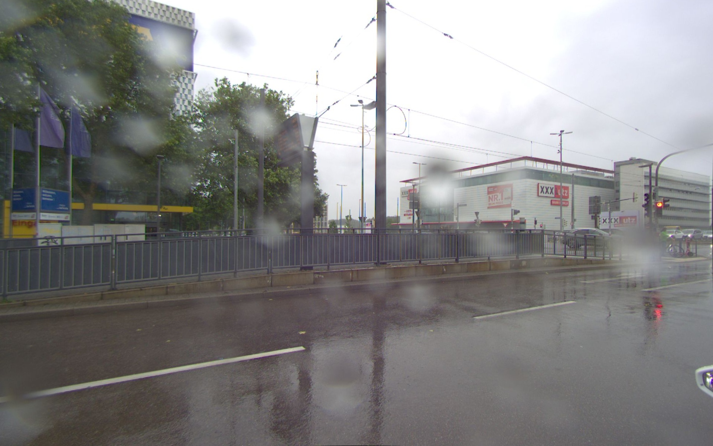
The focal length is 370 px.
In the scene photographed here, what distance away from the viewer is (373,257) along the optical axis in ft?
30.9

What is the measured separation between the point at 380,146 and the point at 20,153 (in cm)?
3300

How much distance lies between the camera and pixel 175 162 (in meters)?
31.4

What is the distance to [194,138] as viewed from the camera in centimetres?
3670

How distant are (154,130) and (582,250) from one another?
32640mm

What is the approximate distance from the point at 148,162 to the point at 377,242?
91.7ft

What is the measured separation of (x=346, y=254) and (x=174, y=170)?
2696cm

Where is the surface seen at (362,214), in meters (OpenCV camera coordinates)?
(0.32, -1.11, 37.08)

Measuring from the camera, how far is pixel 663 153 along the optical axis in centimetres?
2021

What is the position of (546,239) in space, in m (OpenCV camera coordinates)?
(6.88, 0.50, 13.44)

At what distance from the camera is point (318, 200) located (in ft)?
189

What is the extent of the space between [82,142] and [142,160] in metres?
8.21

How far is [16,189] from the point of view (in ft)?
83.3

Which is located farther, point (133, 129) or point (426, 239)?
point (133, 129)

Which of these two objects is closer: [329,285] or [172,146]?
[329,285]

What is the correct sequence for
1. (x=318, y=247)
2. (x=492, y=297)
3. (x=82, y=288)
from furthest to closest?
(x=492, y=297)
(x=318, y=247)
(x=82, y=288)

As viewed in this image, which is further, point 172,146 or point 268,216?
point 268,216

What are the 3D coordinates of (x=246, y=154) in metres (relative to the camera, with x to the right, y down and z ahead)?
(-10.74, -6.48, 34.80)

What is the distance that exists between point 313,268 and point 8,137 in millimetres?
33213

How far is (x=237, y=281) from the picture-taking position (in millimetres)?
7497

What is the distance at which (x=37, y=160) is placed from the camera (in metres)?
28.7

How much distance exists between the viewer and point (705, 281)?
32.6 feet

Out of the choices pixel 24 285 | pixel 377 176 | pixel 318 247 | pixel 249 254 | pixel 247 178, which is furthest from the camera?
pixel 247 178
